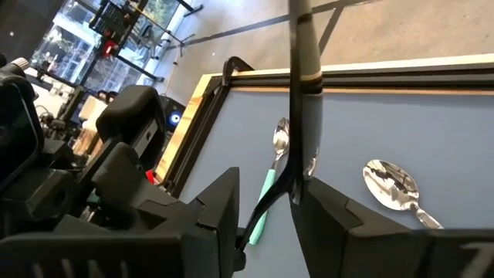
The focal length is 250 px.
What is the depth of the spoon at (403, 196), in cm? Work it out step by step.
True span: about 3.3 cm
Edge pixels: (392, 208), (416, 184)
Span in the image = sqrt((416 - 392)^2 + (208 - 184)^2) = 34 px
Distance = focal length * true span / span in the image = 250 * 3.3 / 34 = 24.3 cm
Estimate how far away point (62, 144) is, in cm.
13.2
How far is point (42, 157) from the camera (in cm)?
12.4
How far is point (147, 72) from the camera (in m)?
3.413
